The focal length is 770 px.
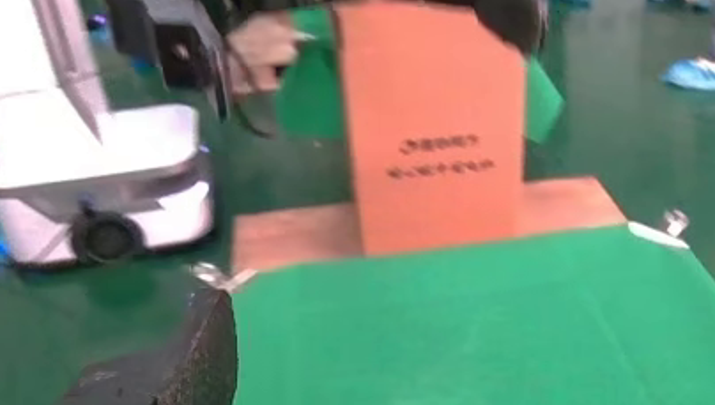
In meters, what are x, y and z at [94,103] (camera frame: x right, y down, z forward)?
(-0.652, -0.243, 2.040)

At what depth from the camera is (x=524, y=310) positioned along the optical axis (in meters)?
0.856

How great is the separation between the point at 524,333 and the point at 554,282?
3.96 inches

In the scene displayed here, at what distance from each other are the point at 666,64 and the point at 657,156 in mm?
790

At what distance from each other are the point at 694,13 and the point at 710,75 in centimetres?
84.7

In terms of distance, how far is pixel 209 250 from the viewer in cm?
218.1

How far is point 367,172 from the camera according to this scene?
168.1 cm

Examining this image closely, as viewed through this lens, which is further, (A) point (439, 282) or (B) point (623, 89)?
(B) point (623, 89)

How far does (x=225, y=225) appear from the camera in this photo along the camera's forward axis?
2.265 metres

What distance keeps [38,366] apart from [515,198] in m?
1.156

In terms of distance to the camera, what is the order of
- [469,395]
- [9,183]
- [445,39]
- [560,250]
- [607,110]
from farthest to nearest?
[607,110], [9,183], [445,39], [560,250], [469,395]

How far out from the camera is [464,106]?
63.63 inches

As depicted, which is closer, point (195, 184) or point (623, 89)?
point (195, 184)

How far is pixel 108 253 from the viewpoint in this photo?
2089 mm

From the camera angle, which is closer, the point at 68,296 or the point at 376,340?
the point at 376,340

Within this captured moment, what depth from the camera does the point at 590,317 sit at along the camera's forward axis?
83.3cm

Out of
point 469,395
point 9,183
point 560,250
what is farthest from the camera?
point 9,183

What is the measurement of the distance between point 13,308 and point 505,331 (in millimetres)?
1585

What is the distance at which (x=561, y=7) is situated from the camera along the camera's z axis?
144.71 inches

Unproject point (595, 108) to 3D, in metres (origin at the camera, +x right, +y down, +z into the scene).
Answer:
(0.853, -0.334, 2.726)

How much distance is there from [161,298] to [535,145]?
127.3 cm

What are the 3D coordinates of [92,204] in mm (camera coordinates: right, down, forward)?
(-668, 10, 2053)

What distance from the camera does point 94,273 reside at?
7.005ft
